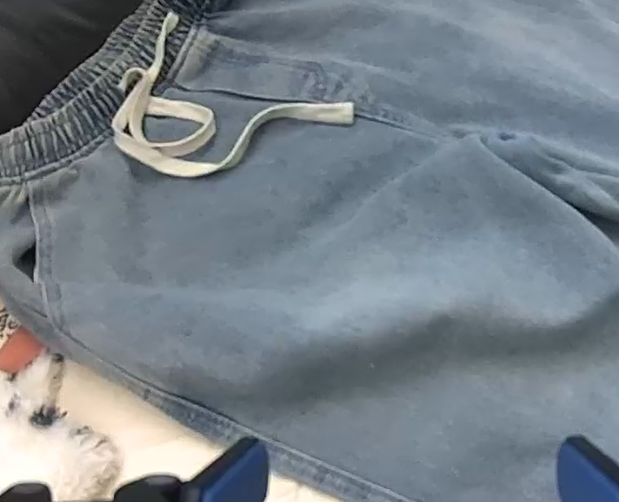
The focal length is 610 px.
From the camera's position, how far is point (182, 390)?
0.318 metres

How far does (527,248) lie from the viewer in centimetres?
34.2

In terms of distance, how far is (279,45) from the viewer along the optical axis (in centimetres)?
45.0

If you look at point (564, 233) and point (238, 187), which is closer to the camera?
point (564, 233)

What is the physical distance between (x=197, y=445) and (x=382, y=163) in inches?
8.17

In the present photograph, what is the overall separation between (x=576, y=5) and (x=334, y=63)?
0.720 feet

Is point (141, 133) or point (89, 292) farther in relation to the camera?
point (141, 133)

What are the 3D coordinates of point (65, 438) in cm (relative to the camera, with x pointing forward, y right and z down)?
(30.1, -13.7, 9.8)

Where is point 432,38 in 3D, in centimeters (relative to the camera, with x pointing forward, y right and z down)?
(42.5, 8.7, -16.1)

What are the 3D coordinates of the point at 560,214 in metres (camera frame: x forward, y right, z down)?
(0.341, 0.150, -0.024)

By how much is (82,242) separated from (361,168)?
0.188 metres

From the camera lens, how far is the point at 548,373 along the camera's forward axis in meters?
0.310

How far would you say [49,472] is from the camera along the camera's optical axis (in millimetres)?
288

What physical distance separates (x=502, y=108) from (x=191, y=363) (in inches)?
10.54

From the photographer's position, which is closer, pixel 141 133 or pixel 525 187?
pixel 525 187

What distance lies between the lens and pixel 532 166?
1.169 feet

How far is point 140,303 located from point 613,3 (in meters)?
0.454

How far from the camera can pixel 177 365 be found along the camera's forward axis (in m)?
0.319

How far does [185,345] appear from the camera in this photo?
0.324m

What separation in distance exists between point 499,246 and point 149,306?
0.686 feet

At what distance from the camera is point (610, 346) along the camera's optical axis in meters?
0.312

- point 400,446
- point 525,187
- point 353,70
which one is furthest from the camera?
point 353,70

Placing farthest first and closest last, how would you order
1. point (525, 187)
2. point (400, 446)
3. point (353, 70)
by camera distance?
point (353, 70), point (525, 187), point (400, 446)
